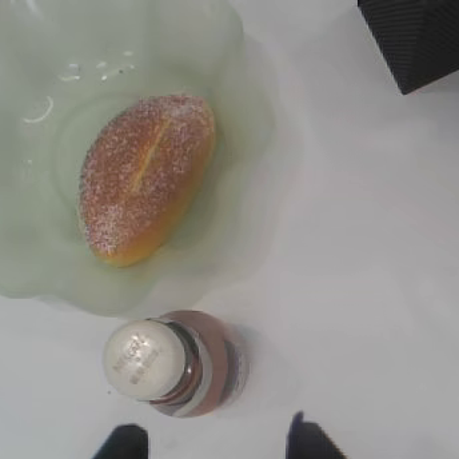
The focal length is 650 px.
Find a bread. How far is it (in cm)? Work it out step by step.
Position in the image: (147, 159)
Edges: (93, 251), (190, 96)
Size in pixels = sqrt((190 - 93)**2 + (251 - 96)**2) = 183 px
Real size ~ 11.1 cm
Distance = focal length * real size / size in pixels = 650 * 11.1 / 183 = 39.4 cm
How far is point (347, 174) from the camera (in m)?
0.418
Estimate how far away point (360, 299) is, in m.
0.408
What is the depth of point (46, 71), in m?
0.443
